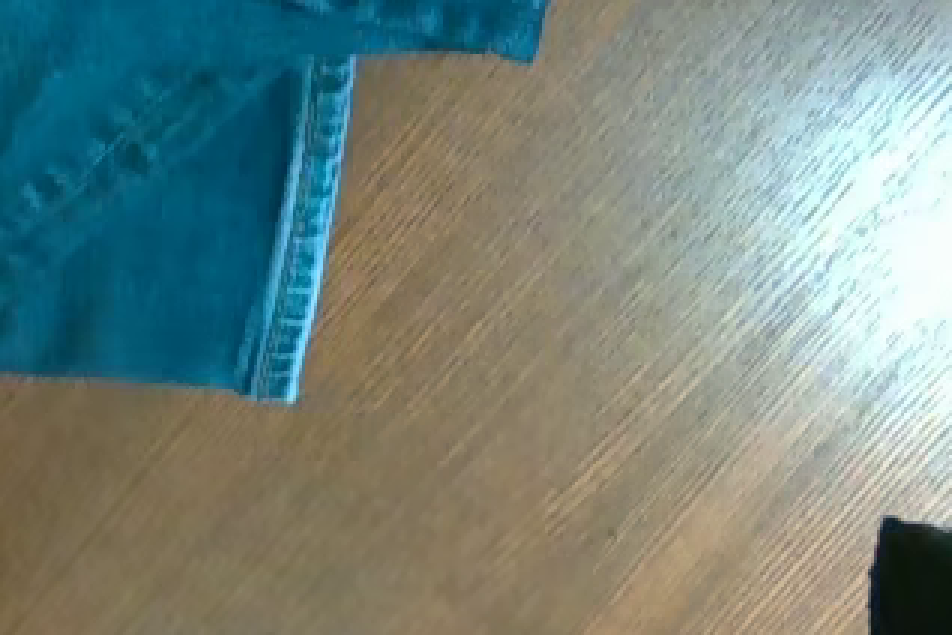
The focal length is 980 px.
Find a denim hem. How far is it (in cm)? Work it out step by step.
Location: (276, 342)
Edges: (265, 400), (341, 60)
Size in the image = sqrt((341 - 265)^2 + (400 - 60)^2) = 348 px
Real size: about 10.3 cm
Depth = focal length * real size / size in the image = 980 * 10.3 / 348 = 29.0 cm
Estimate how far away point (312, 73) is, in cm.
27.7
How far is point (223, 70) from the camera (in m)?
0.27
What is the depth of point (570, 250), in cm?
29.5
